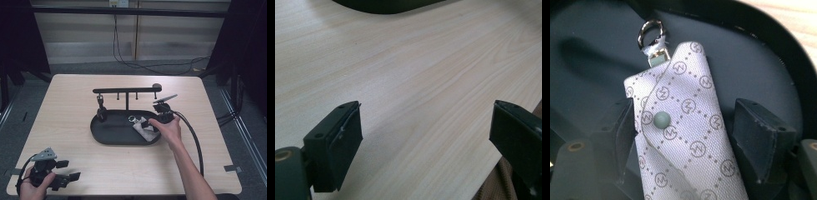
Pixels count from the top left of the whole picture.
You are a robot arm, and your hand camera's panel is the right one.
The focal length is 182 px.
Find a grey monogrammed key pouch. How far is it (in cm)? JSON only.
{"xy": [682, 124], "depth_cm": 10.5}
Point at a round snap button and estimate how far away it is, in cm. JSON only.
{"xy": [662, 119], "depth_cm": 10.7}
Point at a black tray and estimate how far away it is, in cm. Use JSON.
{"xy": [550, 71], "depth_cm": 20.1}
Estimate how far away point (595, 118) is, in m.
0.165
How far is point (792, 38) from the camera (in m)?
0.088
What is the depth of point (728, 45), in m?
0.127
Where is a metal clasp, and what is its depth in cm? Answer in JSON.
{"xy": [650, 32], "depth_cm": 15.5}
